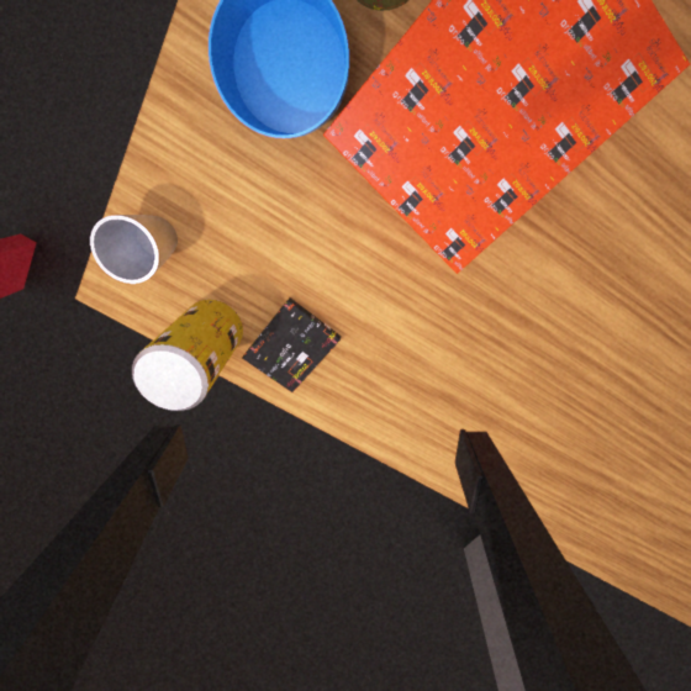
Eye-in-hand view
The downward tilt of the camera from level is 64°.
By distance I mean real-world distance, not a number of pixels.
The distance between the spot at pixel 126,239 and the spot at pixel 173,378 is 6 inches.
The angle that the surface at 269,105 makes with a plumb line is 90°.
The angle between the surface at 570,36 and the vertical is 90°.
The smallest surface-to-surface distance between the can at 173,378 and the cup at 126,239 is 2 inches.
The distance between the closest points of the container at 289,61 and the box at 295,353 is 6 inches.
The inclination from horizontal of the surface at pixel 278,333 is 0°.
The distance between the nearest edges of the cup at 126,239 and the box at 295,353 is 5 inches.
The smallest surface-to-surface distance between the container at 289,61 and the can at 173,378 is 7 inches.
